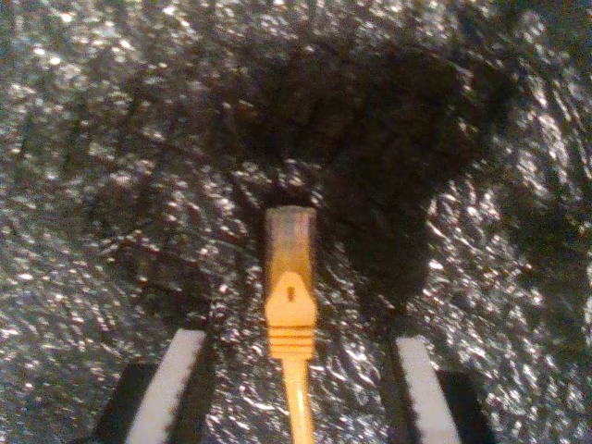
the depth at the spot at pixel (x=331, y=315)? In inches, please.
5.8
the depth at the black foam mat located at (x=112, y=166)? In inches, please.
5.1
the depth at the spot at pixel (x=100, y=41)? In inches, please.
4.7
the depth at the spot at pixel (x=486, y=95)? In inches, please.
5.0
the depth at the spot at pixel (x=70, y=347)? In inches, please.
5.8
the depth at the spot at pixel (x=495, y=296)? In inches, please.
5.8
